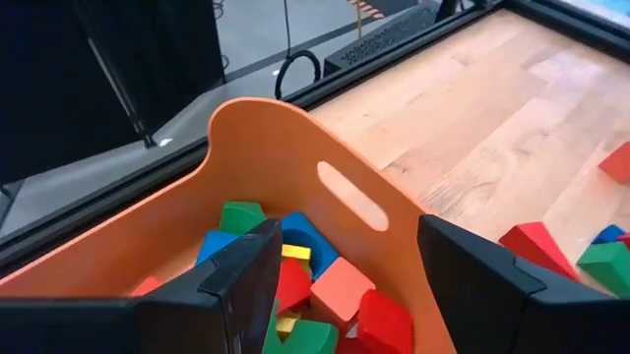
A person faces the camera. To push the green block at 241,214 toward the tall red block at 528,240, which way should they slide it, their left or right? Left.
Cropping slivers off the image's lower edge, which object is lost sooner, the orange block at 340,288 or the green block at 241,214? The orange block.
In a right-to-left scan of the image, is the tall red block at 528,240 met before or after the midpoint? Before.
A curtain drawn across the picture starting from the left side would cover which first, the green block at 241,214 or the orange block at 340,288? The green block.
